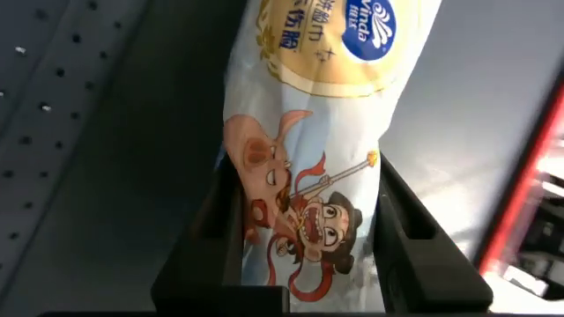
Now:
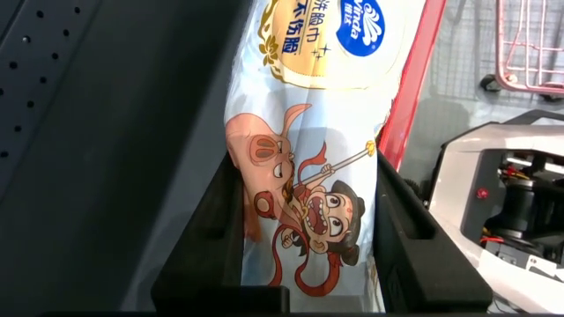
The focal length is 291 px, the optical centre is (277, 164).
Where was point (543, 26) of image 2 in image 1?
out of view
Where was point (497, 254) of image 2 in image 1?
hidden
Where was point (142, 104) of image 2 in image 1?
[191, 159]
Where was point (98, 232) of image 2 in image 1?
[134, 305]
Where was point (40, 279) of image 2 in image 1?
out of view
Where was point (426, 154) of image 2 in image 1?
hidden
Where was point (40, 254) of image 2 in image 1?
out of view
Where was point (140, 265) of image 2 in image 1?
out of view
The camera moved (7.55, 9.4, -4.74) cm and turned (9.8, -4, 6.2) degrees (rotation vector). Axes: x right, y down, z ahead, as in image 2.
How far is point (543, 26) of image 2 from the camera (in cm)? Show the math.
Match in image 1: out of view, so can't triangulate
Depth by eye: about 102.3 cm
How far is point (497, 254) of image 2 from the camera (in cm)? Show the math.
Match in image 1: hidden, so can't triangulate
Depth by eye: about 75.7 cm
